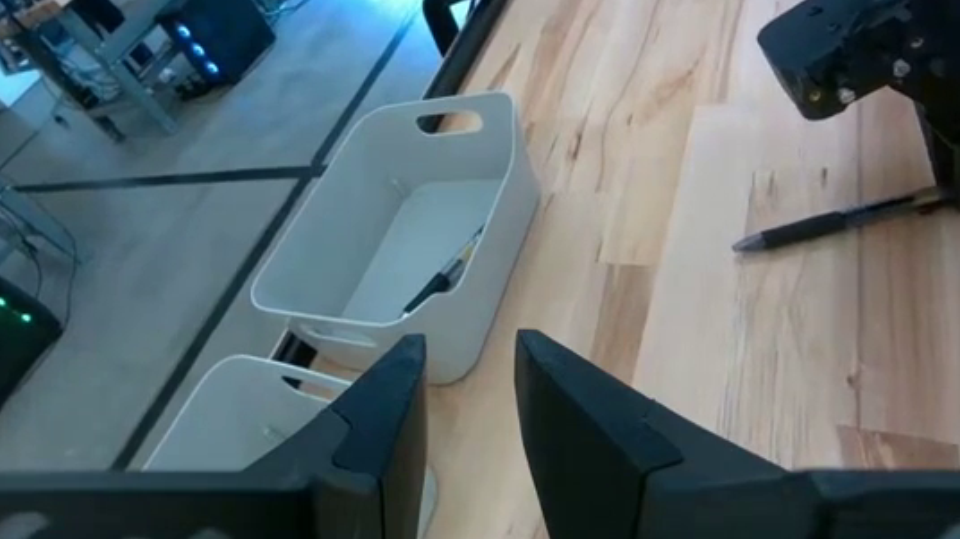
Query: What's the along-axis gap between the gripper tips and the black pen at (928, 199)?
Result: Approx. 19.5 cm.
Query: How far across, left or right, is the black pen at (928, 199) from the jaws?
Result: 25.6 cm to the right, roughly.
